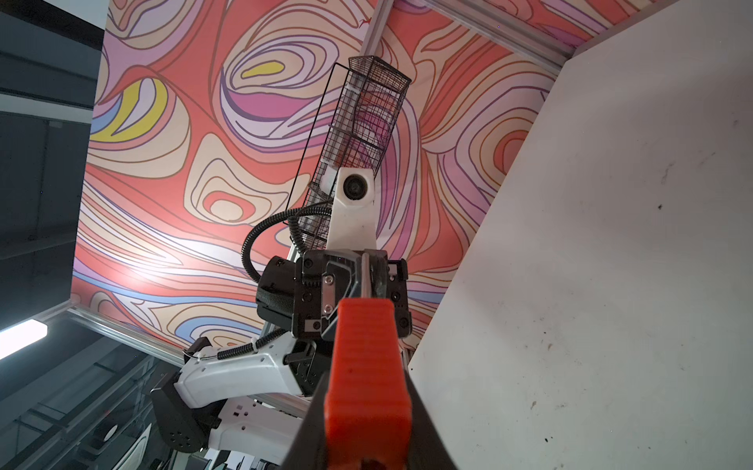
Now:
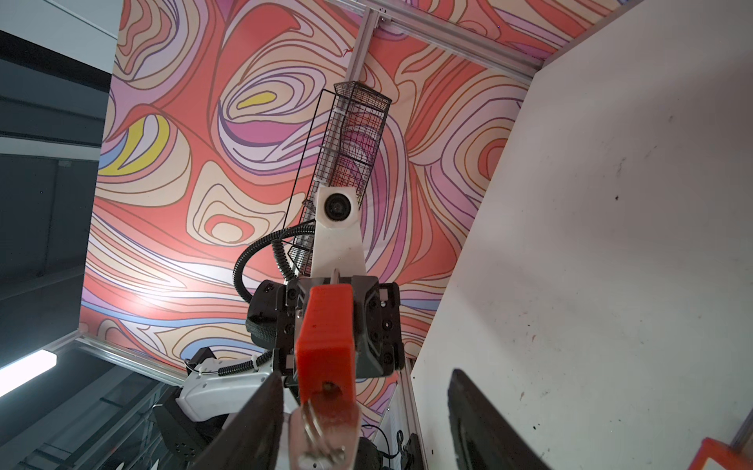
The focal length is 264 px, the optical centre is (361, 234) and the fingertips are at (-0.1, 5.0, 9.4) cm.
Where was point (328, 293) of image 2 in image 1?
[364, 312]
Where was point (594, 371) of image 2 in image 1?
[621, 391]
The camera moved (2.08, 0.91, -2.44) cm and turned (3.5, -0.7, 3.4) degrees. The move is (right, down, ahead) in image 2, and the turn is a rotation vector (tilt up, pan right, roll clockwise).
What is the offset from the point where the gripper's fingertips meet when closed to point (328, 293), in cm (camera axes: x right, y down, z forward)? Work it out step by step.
In image 1: (364, 312)
Lens distortion: small
With the camera's turn undone = (364, 312) rotated by (-3.5, 0.7, -3.4) degrees = (373, 329)
Shift in x = 373 - 328 = 45 px
Pixels from centre = 373 - 361 = 12 px
Depth = (focal length · move right - pixels from centre · move ahead) / shift = (264 · 2.08 - 12 · (-2.44)) / 45 = (549.12 - (-29.28)) / 45 = 578.4 / 45 = 12.9 cm
Right of the camera ≈ -1.6 cm
Down from the camera ≈ 2.7 cm
From the fingertips = (right, down, depth) - fingertips = (-1.6, 2.7, 12.9) - (-0.1, 5.0, 9.4) = (-1.5, -2.3, 3.5) cm
If I closed now, would that point be between the fingertips? no
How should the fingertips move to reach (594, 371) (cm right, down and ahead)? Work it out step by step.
In image 1: (621, 391)
Lens distortion: small
With the camera's turn undone = (621, 391) rotated by (-3.5, 0.7, -3.4) degrees = (647, 399)
Shift in x = 647 - 594 = 53 px
Pixels from centre = 647 - 361 = 286 px
Depth = (focal length · move right - pixels from centre · move ahead) / shift = (264 · 2.08 - 286 · (-2.44)) / 53 = (549.12 - (-697.84)) / 53 = 1246.96 / 53 = 23.5 cm
Right of the camera ≈ 20.8 cm
Down from the camera ≈ 11.5 cm
From the fingertips = (right, down, depth) - fingertips = (20.8, 11.5, 23.5) - (-0.1, 5.0, 9.4) = (20.9, 6.5, 14.1) cm
If I closed now, would that point be between the fingertips? no
